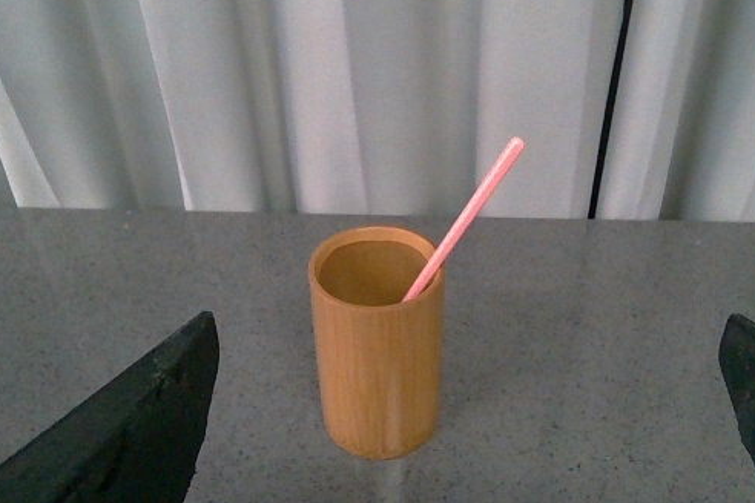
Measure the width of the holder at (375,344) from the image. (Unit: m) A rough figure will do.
About 0.07 m across.

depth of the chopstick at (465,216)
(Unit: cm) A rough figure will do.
The depth is 34 cm.

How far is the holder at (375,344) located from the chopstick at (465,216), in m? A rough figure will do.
It comes to 0.09 m.

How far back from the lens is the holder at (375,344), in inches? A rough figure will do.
It's roughly 13 in from the lens.

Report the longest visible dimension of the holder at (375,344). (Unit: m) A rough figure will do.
It's 0.15 m long.

